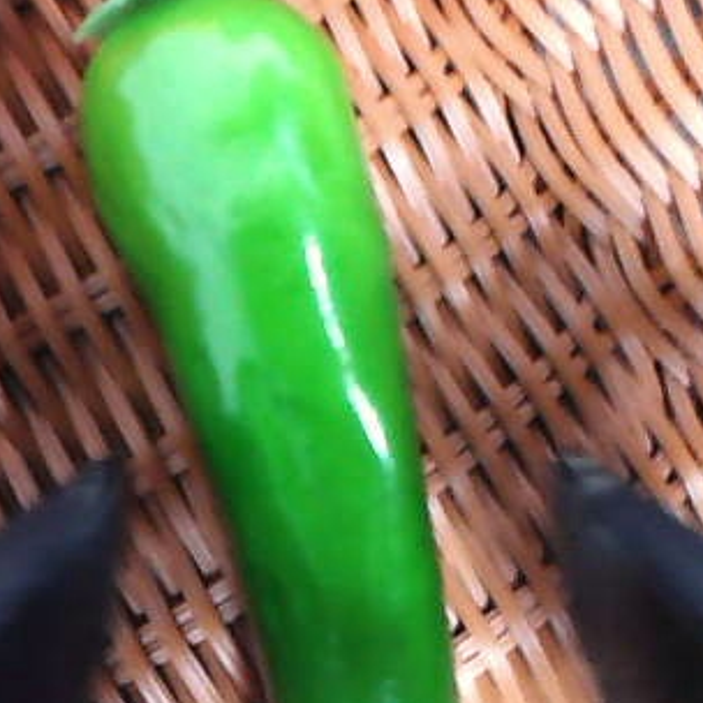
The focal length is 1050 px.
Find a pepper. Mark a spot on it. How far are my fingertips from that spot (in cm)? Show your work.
Where the fingertips would meet: at (340, 486), depth ≈ 13.3 cm
Pepper: at (239, 209), depth ≈ 12.4 cm
Ahead = object depth - fingertip depth = 12.4 - 13.3 = -0.9 cm
Right of the fingertips ≈ -1.2 cm
Down from the fingertips ≈ -3.5 cm
Straight-line distance = √(ahead² + right² + down²) = √((-0.9)² + (-1.2)² + (-3.5)²) = 3.8 cm
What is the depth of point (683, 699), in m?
0.094
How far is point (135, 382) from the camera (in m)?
0.154
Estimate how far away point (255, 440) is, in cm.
12.5
